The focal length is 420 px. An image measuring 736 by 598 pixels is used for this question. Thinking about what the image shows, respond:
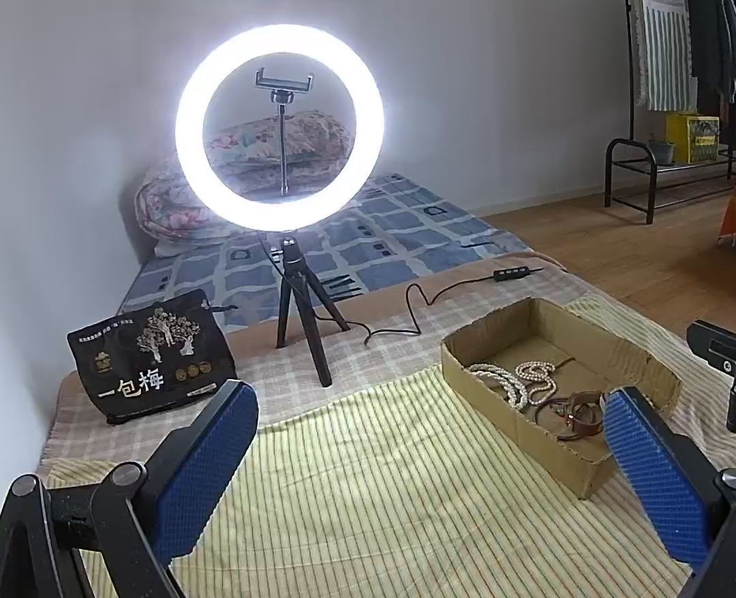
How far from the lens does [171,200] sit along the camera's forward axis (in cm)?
113.2

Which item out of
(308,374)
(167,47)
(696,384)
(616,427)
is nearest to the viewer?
(616,427)

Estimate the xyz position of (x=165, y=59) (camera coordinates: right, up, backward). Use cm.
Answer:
(-84.7, 91.8, -134.0)

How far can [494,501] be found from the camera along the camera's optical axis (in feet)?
1.183

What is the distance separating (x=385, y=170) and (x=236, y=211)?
1388 millimetres

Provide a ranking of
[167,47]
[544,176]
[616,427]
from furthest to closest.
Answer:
[544,176]
[167,47]
[616,427]

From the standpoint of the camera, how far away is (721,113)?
1596mm

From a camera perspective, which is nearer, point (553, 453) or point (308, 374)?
point (553, 453)

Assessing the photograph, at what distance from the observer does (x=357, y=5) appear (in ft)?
4.688

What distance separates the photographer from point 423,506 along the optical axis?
373mm

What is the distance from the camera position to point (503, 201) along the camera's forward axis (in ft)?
6.581

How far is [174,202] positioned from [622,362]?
1.188m

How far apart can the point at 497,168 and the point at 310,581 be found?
1957 mm

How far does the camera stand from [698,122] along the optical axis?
61.40 inches

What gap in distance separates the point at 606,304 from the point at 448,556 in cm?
47.3

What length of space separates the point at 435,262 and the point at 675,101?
178.8 cm

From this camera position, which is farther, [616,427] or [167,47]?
[167,47]

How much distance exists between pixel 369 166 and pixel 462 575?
1.533 feet

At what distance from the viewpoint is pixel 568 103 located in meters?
1.836

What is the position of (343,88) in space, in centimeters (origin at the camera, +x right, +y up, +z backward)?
(-3.5, 24.9, -45.9)

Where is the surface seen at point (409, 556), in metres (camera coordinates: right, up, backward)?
(0.030, -0.233, -0.327)

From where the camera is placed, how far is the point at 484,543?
12.74 inches

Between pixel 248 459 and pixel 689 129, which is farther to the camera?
pixel 689 129
